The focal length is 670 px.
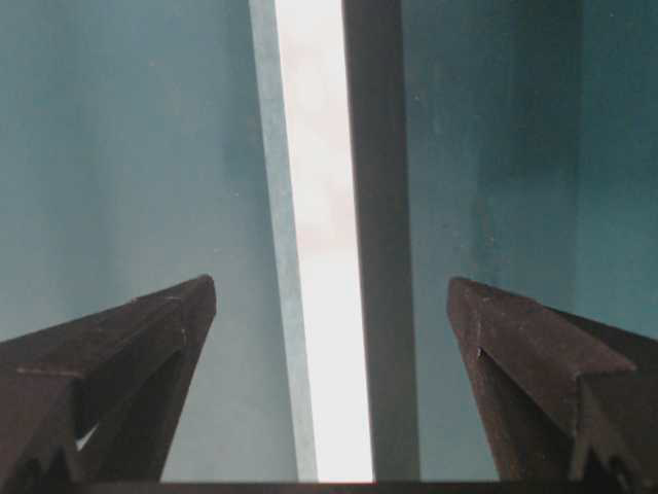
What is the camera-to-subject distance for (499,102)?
19.0 centimetres

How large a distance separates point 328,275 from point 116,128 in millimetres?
76

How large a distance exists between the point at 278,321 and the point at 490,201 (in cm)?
7.5

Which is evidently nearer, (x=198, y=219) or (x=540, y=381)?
(x=540, y=381)

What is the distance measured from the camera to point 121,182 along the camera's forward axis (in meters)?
0.202

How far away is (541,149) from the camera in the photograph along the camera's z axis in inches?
7.61

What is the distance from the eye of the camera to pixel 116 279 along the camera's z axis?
0.211 metres

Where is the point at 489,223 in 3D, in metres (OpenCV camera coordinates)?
(0.049, -0.010, 0.200)

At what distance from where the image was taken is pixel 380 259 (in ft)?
0.664

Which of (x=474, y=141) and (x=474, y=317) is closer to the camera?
(x=474, y=317)

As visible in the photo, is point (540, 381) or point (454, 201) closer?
point (540, 381)

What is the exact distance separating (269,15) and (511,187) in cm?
8.4

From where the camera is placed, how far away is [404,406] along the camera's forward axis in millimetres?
220

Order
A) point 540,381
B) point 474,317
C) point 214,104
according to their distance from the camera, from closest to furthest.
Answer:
point 540,381 < point 474,317 < point 214,104

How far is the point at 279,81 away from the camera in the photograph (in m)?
0.187

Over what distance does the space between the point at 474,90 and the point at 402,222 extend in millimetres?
43

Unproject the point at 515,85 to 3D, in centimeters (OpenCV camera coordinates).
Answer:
(5.4, -4.8, 18.9)

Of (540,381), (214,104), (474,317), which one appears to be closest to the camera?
(540,381)

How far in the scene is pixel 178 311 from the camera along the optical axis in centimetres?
13.5

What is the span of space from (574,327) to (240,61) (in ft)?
0.404

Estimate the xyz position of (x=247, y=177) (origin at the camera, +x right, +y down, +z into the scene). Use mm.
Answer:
(-23, -24, 199)

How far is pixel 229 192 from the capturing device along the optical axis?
20.1cm

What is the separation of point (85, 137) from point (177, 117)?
29 millimetres
